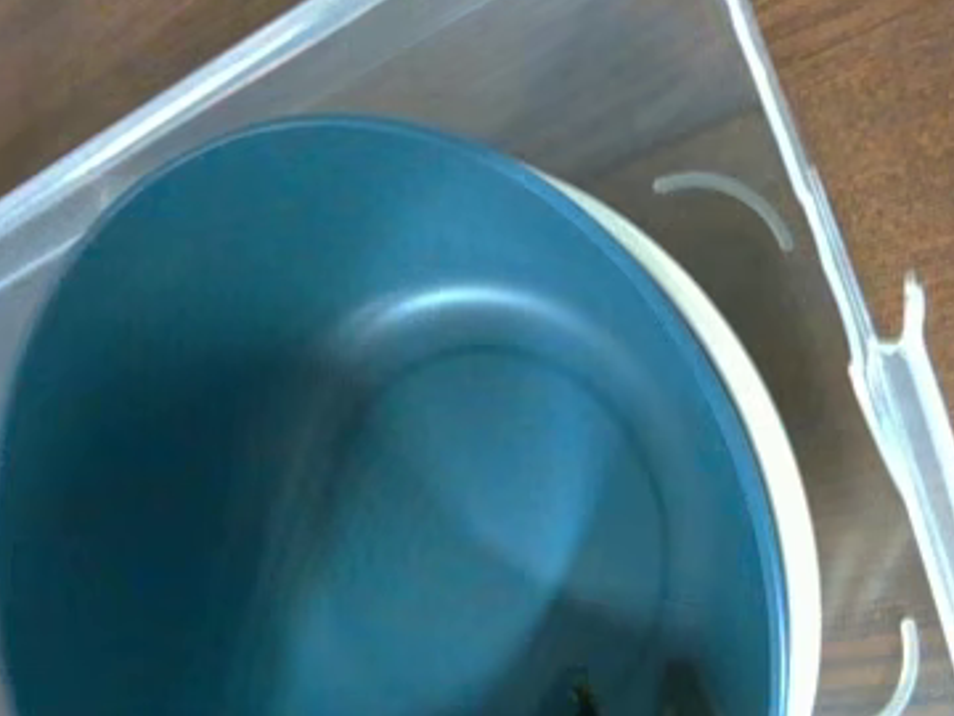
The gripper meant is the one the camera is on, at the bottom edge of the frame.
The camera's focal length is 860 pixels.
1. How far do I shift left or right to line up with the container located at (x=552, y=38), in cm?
left: 1.4
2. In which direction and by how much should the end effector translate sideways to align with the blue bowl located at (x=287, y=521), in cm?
left: 7.3
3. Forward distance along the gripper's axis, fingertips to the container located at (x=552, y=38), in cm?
17.5
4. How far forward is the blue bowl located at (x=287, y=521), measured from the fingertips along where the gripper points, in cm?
9.6
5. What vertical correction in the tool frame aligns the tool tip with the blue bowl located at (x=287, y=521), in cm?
down: 3.8
